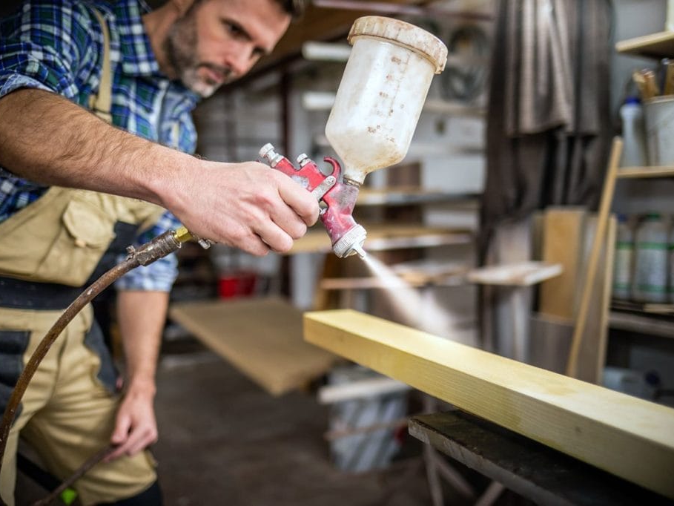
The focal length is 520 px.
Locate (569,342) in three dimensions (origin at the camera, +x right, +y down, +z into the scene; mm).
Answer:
(1059, 407, 2387)

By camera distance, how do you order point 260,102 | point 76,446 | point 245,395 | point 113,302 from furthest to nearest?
point 260,102, point 113,302, point 245,395, point 76,446

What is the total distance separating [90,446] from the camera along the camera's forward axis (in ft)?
4.49

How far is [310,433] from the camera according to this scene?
3.30 m

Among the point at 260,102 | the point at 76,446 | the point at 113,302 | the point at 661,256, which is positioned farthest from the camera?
the point at 260,102

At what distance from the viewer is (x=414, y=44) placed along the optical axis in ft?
2.78

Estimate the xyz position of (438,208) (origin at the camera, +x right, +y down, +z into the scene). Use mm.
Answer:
(890, -387, 4572)

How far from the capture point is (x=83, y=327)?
1.33 meters

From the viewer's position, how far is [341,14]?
2984mm

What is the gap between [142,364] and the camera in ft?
4.92

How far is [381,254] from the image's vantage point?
3.71m

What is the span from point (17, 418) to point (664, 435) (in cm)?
122

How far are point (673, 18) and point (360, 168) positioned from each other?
71.8 inches

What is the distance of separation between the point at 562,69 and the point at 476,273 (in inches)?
41.1

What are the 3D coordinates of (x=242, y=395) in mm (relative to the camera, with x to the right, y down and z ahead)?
(-716, 1076, 3887)

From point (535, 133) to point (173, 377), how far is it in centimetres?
328

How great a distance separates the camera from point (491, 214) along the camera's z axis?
2.80 meters

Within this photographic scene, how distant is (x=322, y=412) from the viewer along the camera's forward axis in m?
3.62

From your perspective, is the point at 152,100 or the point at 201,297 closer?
the point at 152,100

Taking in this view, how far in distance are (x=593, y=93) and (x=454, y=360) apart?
205 centimetres

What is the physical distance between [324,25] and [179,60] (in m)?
2.14

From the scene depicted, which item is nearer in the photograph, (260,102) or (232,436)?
(232,436)

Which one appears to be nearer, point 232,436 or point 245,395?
point 232,436
